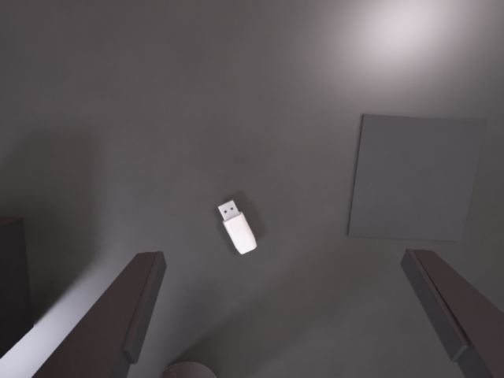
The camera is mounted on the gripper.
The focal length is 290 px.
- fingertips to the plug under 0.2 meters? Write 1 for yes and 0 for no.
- 1
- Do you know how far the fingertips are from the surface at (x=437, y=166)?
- 0.179 meters.
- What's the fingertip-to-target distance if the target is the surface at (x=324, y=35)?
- 0.168 meters.
